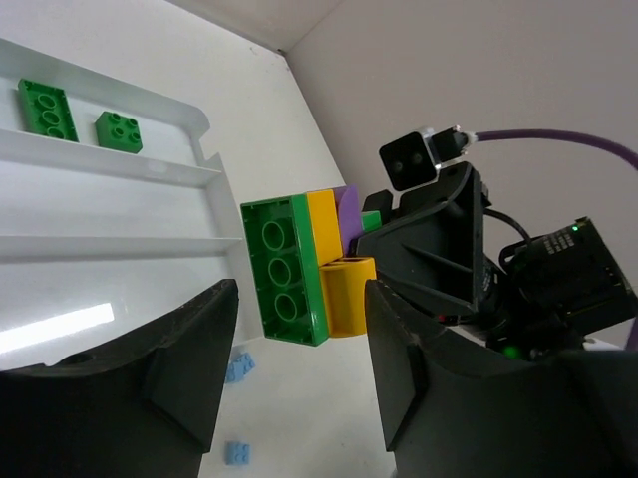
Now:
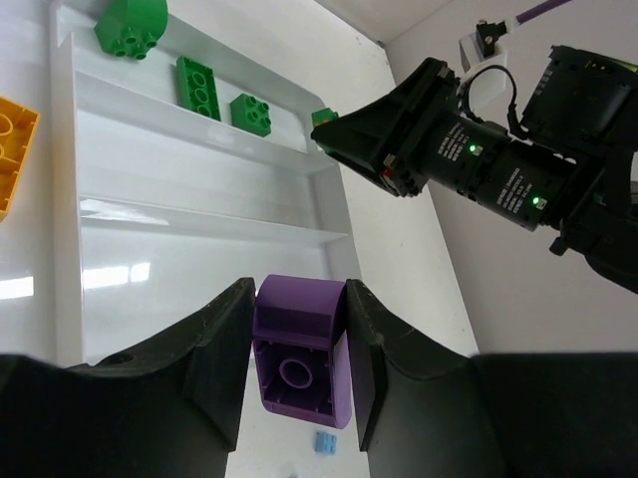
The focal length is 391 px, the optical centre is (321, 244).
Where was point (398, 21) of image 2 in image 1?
[293, 28]
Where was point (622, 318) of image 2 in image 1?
hidden
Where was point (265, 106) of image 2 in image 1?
[133, 121]
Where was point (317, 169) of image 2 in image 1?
[206, 179]
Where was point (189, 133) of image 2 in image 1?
[38, 157]
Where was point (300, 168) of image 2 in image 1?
[187, 180]
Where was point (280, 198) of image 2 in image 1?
[164, 212]
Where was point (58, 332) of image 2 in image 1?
out of view
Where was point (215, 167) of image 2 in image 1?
[78, 189]
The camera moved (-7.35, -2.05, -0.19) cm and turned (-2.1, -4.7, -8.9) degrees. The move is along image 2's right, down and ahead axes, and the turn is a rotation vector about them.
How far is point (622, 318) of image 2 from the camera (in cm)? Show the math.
In image 1: hidden, so can't triangulate
Depth: about 59.3 cm
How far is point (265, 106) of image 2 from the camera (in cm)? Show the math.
In image 1: (133, 121)
Lens distortion: small
With the camera's turn undone = (133, 121) rotated by (2.1, 4.7, 8.9) degrees = (190, 85)
Parallax in x = 190 - 265 = -75 px
Pixels from centre = 190 - 321 = -131 px
Depth = (focal length * move right - pixels from centre * move ahead) / parallax = (391 * (-7.35) - (-131) * (-0.19)) / (-75) = (-2873.85 - 24.89) / (-75) = -2898.74 / (-75) = 38.6 cm
